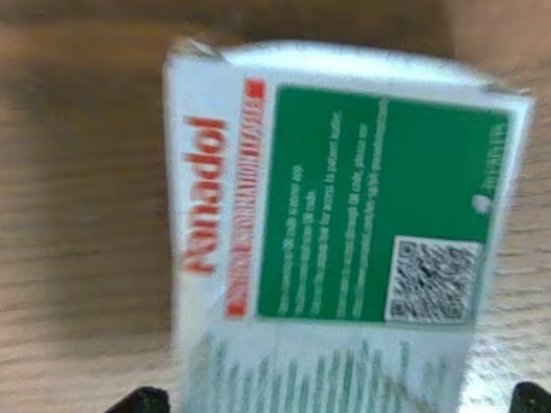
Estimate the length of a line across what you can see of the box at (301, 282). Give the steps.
True size ~ 4.6 cm
Opposite edges: (175, 282), (491, 282)
Size in the image = 491 - 175 = 316 px
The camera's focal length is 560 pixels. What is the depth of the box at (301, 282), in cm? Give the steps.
Distance = focal length * true size / size in the image = 560 * 4.6 / 316 = 8.2 cm
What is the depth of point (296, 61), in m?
0.077
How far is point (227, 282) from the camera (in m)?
0.079
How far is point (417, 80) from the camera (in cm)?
7.9
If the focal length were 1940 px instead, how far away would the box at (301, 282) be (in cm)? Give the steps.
Distance = focal length * true size / size in the image = 1940 * 4.6 / 316 = 28.2 cm
